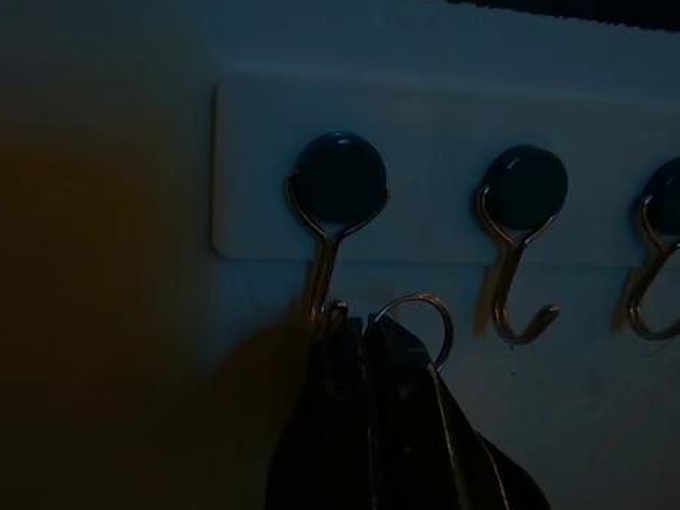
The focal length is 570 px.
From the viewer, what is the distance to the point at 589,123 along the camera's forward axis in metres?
0.12

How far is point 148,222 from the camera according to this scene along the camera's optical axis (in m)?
0.10

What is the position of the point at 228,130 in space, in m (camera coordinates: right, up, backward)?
(-0.019, 0.021, -0.098)

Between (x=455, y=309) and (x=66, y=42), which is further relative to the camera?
(x=455, y=309)

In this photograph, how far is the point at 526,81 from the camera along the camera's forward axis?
0.11 metres

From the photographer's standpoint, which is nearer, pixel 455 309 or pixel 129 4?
pixel 129 4

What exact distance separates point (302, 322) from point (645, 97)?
0.270ft

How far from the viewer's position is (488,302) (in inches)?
4.90

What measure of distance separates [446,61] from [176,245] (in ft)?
0.20

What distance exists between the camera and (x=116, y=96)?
94 mm

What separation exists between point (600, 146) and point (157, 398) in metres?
0.10

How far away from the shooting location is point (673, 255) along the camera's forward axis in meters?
0.14

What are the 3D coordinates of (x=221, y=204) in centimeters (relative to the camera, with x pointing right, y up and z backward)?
(-2.1, 0.9, -10.2)

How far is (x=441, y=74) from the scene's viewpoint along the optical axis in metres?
0.11

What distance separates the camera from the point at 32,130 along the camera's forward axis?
9.2 cm

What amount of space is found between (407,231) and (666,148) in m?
0.06

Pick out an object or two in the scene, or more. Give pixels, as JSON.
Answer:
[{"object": "key ring", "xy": [419, 316]}]
